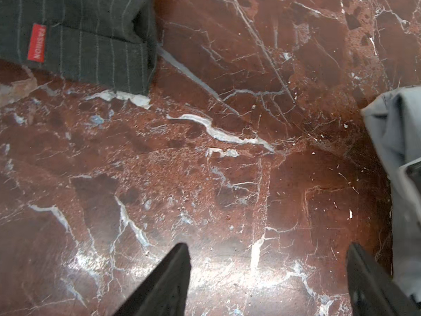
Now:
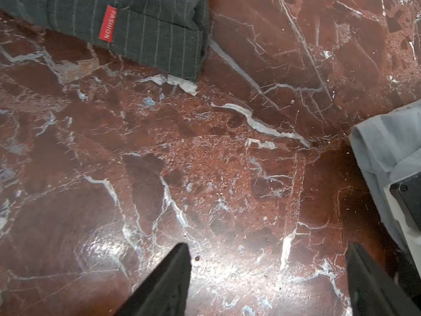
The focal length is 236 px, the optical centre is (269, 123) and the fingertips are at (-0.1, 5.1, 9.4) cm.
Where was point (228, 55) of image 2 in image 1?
[182, 64]
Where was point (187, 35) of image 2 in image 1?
[129, 49]
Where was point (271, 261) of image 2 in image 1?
[240, 269]
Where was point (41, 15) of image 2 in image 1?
out of view
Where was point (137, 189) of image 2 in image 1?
[90, 212]
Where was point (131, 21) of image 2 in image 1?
[65, 37]
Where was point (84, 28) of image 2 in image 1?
[8, 50]
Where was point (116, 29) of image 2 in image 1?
[47, 48]
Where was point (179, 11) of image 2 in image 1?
[116, 24]
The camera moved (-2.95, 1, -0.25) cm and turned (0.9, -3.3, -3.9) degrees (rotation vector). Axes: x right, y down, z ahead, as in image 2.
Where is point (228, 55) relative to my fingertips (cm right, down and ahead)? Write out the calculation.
Same point in image 1: (182, 64)
Lens distortion: small
Corrected for the turn = (182, 64) rotated by (-0.9, 3.3, 3.9) degrees = (201, 64)
Disparity in x = 201 - 228 = -27 px
Pixels from centre = 201 - 269 = -68 px
Depth = (focal length × move right - pixels from centre × move ahead) / disparity = (236 × (-2.95) - (-68) × (-0.25)) / (-27) = (-696.2 - 17) / (-27) = -713.2 / (-27) = 26.4 cm
Right of the camera ≈ -4.6 cm
Down from the camera ≈ -7.1 cm
Offset = (right, down, depth) - fingertips = (-4.6, -7.1, 26.4) - (-0.1, 5.1, 9.4) = (-4.5, -12.2, 17.0) cm
Between the fingers? no
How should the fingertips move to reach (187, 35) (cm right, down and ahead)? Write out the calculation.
Same point in image 1: (129, 49)
Lens distortion: small
Corrected for the turn = (129, 49) rotated by (-0.9, 3.3, 3.9) degrees = (152, 47)
Disparity in x = 152 - 187 = -35 px
Pixels from centre = 152 - 269 = -117 px
Depth = (focal length × move right - pixels from centre × move ahead) / disparity = (236 × (-2.95) - (-117) × (-0.25)) / (-35) = (-696.2 - 29.25) / (-35) = -725.45 / (-35) = 20.7 cm
Right of the camera ≈ -7.2 cm
Down from the camera ≈ -7.2 cm
Offset = (right, down, depth) - fingertips = (-7.2, -7.2, 20.7) - (-0.1, 5.1, 9.4) = (-7.1, -12.3, 11.3) cm
Between the fingers? no
